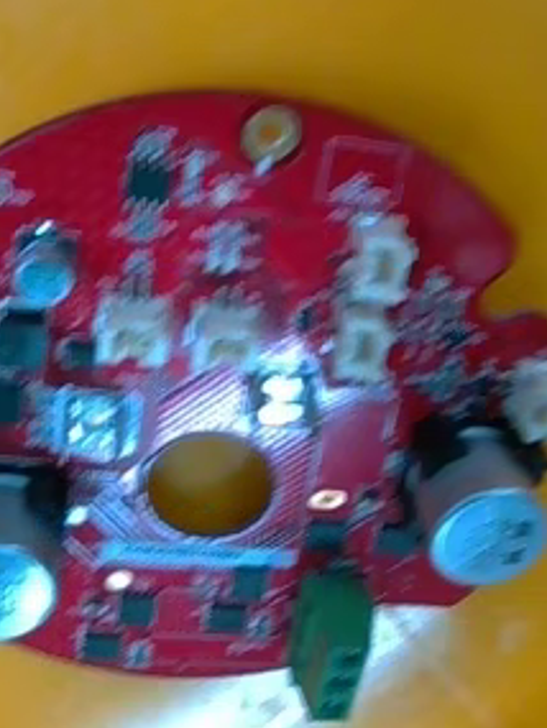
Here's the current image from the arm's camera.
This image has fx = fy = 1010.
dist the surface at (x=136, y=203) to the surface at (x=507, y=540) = 0.062 meters
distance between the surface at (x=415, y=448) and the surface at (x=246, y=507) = 0.026 meters
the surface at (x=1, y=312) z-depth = 0.124 meters
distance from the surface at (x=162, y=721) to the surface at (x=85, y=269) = 0.080 meters
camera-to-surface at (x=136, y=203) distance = 0.118 meters
